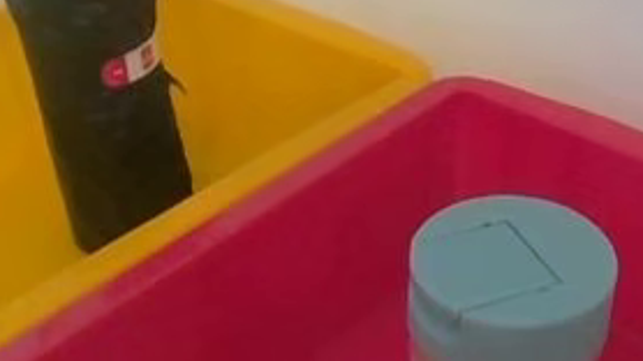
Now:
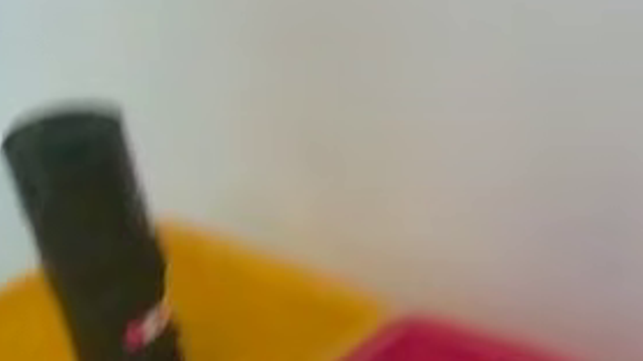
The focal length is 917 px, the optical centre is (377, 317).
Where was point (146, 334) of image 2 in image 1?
[130, 72]
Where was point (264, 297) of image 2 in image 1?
[276, 49]
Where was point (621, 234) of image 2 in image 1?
out of view
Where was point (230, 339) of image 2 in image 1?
[230, 105]
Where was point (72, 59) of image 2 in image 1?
out of view
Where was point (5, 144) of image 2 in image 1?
out of view
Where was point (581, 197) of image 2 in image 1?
out of view
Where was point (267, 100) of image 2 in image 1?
out of view
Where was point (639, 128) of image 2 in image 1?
out of view
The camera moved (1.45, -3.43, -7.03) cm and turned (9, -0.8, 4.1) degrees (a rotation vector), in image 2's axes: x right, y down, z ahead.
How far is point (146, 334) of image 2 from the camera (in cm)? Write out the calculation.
Same point in image 1: (130, 72)
Lens distortion: small
With the camera's turn undone = (130, 72) rotated by (-9, 0.8, -4.1) degrees = (139, 239)
Parallax in y = 239 - 334 = -95 px
Pixels from centre = 239 - 317 = -78 px
Depth = (focal length * move down - pixels from centre * move ahead) / parallax = (917 * (-3.43) - (-78) * (-7.03)) / (-95) = (-3145.31 - 548.34) / (-95) = -3693.65 / (-95) = 38.9 cm
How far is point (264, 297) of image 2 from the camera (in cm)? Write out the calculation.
Same point in image 1: (276, 49)
Lens distortion: small
With the camera's turn undone = (276, 49) rotated by (-9, 0.8, -4.1) degrees = (279, 207)
Parallax in y = 207 - 297 = -90 px
Pixels from centre = 207 - 317 = -110 px
Depth = (focal length * move down - pixels from centre * move ahead) / parallax = (917 * (-3.43) - (-110) * (-7.03)) / (-90) = (-3145.31 - 773.3) / (-90) = -3918.61 / (-90) = 43.5 cm
